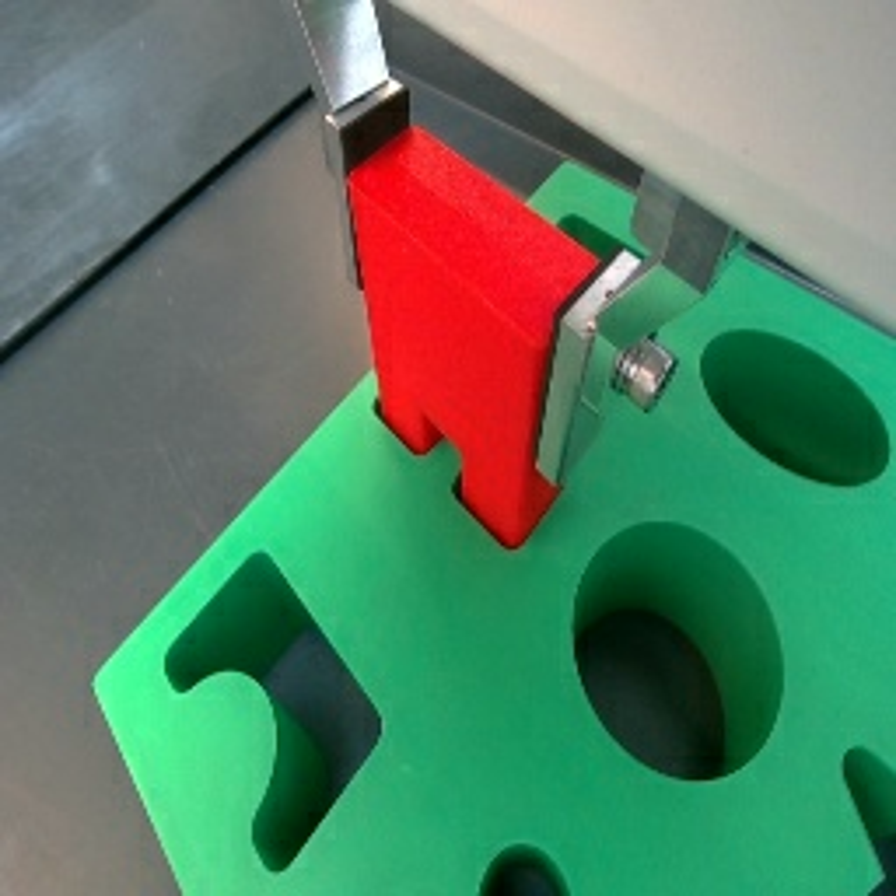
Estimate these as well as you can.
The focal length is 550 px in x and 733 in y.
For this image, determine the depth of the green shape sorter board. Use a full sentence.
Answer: The camera is separated from the green shape sorter board by 15.4 cm.
